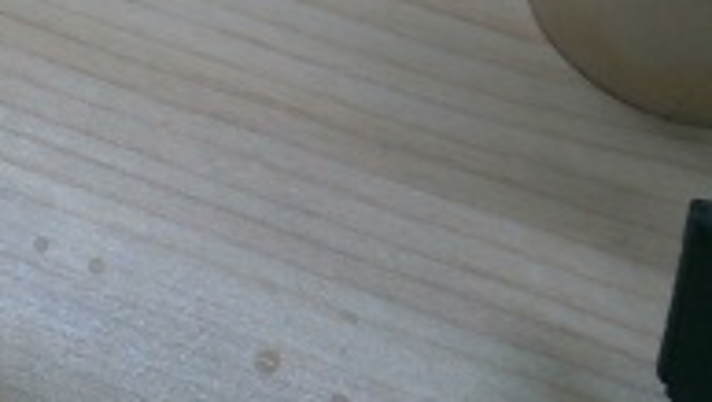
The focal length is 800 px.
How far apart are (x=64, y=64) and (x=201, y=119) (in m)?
0.026

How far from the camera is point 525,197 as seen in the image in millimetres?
132

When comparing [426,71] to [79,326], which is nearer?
[79,326]

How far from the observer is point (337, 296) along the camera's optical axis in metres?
0.119

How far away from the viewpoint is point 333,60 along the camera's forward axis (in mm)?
138

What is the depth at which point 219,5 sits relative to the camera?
0.139 meters

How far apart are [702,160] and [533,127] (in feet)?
0.089

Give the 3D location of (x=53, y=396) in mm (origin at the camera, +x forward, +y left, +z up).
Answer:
(106, 42, -27)

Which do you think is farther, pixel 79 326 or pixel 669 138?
pixel 669 138

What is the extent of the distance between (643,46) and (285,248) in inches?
2.47

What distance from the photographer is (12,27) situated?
0.131 metres

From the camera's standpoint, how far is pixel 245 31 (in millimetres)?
138

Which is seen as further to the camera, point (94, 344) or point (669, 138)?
point (669, 138)

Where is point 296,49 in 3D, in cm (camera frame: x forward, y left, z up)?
(13.8, 1.1, 2.6)

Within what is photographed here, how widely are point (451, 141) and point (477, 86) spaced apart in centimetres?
1.2

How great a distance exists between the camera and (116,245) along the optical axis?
0.384ft

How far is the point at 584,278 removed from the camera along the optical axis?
12.7 cm

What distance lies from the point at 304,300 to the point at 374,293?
1.0 cm

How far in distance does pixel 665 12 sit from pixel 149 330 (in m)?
0.087

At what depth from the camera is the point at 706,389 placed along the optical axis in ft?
0.292

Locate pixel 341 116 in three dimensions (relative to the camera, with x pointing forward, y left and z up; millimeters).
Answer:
(133, 3, 14)
